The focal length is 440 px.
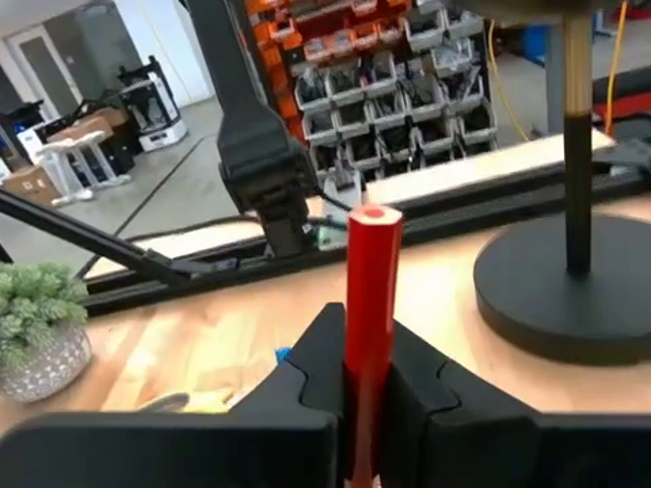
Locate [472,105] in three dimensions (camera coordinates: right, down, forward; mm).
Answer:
(632, -599, 1909)

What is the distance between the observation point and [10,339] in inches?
14.50

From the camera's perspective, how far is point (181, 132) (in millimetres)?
4898

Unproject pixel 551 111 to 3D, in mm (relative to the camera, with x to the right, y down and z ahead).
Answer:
(1137, -667, 2244)

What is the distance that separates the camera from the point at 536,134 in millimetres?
2291

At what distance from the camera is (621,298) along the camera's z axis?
29.7 cm

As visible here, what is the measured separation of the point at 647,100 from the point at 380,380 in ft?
8.01

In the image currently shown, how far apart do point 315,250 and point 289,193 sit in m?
0.07

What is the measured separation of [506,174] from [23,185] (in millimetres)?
4657

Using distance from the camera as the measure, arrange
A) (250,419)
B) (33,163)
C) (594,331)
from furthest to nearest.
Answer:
1. (33,163)
2. (594,331)
3. (250,419)

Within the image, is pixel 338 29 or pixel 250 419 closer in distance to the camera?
pixel 250 419

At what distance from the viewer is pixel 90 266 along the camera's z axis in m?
0.66

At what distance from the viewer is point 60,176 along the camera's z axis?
396.6cm

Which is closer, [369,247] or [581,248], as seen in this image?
[369,247]

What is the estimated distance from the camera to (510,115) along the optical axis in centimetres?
253.5

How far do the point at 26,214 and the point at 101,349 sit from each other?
17.0cm

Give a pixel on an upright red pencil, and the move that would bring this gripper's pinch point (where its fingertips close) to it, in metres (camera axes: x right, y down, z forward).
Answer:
[372,293], offset (0.002, -0.011, -0.039)

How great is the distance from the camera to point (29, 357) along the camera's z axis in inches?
15.13
